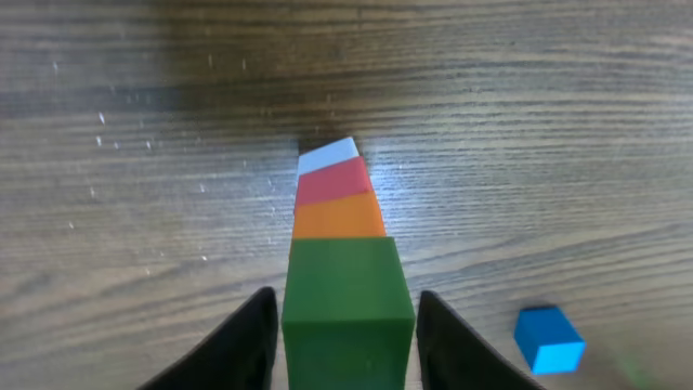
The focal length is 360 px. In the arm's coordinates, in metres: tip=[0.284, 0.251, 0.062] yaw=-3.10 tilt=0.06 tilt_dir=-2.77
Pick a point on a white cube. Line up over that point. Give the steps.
White cube: at (327, 154)
Where the gripper would land: (346, 307)
Error right in the picture ~ -0.005 m
Error up in the picture ~ 0.021 m
Picture right, in the arm's axes = (cos(yaw), sin(yaw)) = (cos(-3.10), sin(-3.10)) = (-0.999, -0.042)
Picture up, in the arm's axes = (-sin(yaw), cos(yaw)) = (0.042, -0.999)
Move = error right * picture right + error up * picture up = -0.005 * (-0.999, -0.042) + 0.021 * (0.042, -0.999) = (0.006, -0.021) m
New position = tip + move = (0.284, 0.251) + (0.006, -0.021) = (0.290, 0.230) m
Length of the move = sqrt(0.006**2 + (-0.021)**2) = 0.022 m
Lined up before moving (within 0.02 m)? 0.022 >= 0.02, so no
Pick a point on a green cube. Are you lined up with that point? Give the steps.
Green cube: at (347, 281)
Where the gripper would land: (346, 307)
Error right in the picture ~ 0.000 m
Error up in the picture ~ 0.021 m
Picture right, in the arm's axes = (cos(yaw), sin(yaw)) = (cos(-3.10), sin(-3.10)) = (-0.999, -0.042)
Picture up, in the arm's axes = (-sin(yaw), cos(yaw)) = (0.042, -0.999)
Move = error right * picture right + error up * picture up = 0.000 * (-0.999, -0.042) + 0.021 * (0.042, -0.999) = (0.001, -0.021) m
New position = tip + move = (0.284, 0.251) + (0.001, -0.021) = (0.285, 0.230) m
Length of the move = sqrt(0.001**2 + (-0.021)**2) = 0.021 m
Lined up (within 0.02 m)? 0.021 >= 0.02, so no
